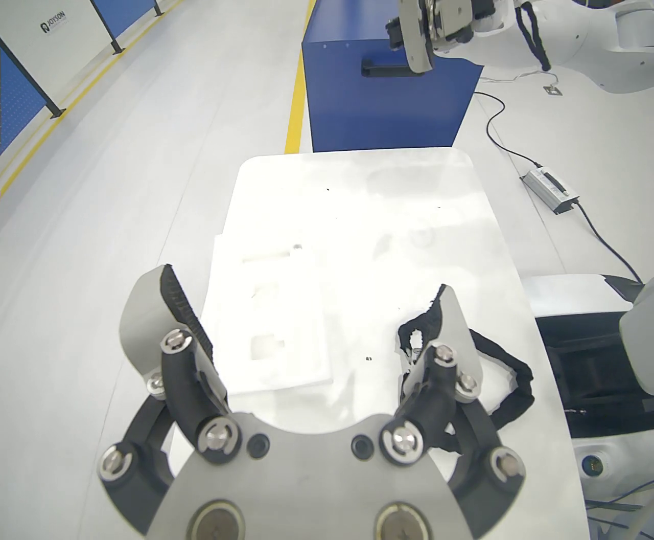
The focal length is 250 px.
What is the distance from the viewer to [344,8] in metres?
0.616

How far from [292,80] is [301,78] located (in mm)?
84

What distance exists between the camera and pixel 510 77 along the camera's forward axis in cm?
183.1

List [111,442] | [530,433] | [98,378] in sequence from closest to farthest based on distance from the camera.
[530,433]
[111,442]
[98,378]

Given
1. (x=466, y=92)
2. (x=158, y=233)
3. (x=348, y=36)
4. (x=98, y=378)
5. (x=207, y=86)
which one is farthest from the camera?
(x=207, y=86)

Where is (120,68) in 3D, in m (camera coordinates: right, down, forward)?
(-2.275, -2.427, 2.636)

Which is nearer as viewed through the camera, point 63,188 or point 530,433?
point 530,433

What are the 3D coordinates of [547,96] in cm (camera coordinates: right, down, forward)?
(180.0, -136.4, 168.8)

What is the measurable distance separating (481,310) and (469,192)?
0.288m

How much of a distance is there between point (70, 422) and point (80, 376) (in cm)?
18.9

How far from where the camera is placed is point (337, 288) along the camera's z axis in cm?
46.4

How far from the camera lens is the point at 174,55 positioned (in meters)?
2.594

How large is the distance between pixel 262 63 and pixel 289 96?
0.733 m

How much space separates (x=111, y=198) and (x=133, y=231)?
0.414 m

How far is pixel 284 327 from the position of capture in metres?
0.404

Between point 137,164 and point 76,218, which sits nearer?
point 76,218

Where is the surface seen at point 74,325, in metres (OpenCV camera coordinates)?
(-1.175, 0.255, 1.138)

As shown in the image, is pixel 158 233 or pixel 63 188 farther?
pixel 63 188

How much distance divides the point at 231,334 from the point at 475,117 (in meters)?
2.117

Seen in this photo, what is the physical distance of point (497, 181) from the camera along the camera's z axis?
1.333m

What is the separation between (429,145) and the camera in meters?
0.681

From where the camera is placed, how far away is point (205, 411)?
0.068m

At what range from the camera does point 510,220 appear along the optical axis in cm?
120.2
